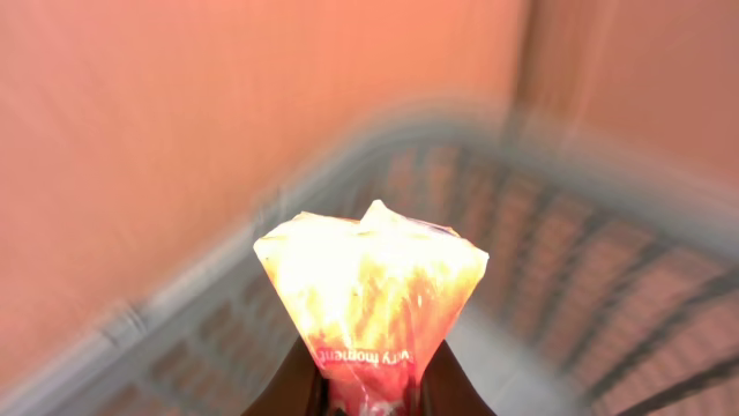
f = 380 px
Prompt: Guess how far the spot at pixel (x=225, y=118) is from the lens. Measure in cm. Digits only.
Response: 27

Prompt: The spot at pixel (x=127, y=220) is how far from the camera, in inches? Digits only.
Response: 10

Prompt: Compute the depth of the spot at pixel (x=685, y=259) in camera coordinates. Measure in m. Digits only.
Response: 0.22

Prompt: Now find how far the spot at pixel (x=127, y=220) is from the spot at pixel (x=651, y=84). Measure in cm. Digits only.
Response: 54

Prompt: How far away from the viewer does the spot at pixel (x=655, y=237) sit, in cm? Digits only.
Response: 23

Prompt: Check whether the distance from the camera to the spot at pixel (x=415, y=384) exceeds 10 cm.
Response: no

